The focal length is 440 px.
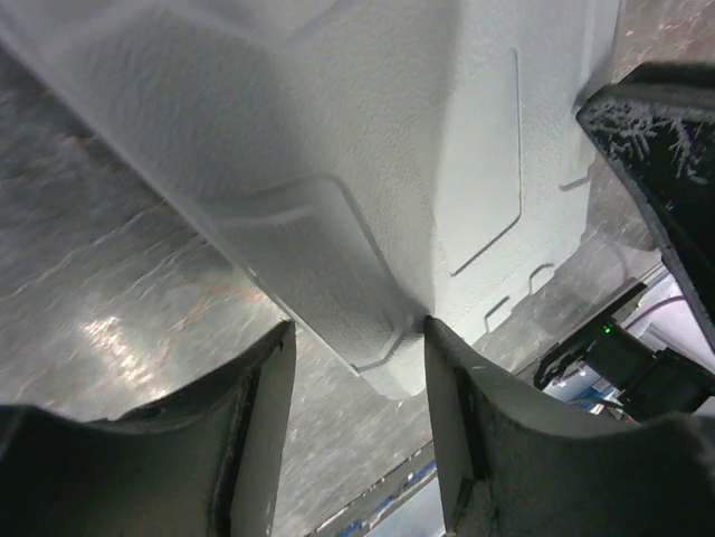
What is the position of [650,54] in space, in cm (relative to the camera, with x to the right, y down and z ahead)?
(15.3, -11.5, 23.1)

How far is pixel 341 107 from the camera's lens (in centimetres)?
8.1

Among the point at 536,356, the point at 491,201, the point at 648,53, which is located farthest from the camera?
the point at 536,356

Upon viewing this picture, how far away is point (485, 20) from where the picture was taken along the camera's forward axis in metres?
0.093

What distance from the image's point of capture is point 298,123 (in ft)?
0.258

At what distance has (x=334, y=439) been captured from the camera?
0.925ft

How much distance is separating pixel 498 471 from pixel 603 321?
536mm

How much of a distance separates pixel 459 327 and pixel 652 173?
0.073 metres

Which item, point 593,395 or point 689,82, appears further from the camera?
point 593,395

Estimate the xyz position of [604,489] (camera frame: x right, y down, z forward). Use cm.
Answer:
(2.4, 2.2, 4.4)

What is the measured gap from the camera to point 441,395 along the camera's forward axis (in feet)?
0.362

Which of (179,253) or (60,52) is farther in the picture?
(179,253)

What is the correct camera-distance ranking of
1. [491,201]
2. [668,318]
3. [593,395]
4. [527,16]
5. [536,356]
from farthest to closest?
1. [668,318]
2. [593,395]
3. [536,356]
4. [491,201]
5. [527,16]

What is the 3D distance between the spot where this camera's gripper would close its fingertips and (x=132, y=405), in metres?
0.088

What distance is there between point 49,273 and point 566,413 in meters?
0.123

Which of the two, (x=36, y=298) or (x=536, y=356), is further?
(x=536, y=356)

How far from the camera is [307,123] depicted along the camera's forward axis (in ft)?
0.260

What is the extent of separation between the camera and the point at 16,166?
94 mm

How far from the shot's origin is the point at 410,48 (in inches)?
3.30

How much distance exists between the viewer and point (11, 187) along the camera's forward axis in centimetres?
9.6

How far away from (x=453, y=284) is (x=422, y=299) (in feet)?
0.042

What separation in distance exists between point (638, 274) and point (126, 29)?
23.45 inches

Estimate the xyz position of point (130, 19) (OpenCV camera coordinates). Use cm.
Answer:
(-3.7, -4.0, 6.9)

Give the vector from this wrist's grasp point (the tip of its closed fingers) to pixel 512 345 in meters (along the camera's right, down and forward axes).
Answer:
(0.135, 0.048, 0.242)

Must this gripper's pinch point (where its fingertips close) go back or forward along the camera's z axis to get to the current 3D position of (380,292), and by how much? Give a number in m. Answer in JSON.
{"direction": "back", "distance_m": 0.031}

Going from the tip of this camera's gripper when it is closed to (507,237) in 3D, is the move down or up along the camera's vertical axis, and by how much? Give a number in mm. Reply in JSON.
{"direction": "up", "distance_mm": 30}

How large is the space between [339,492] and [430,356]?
274 millimetres
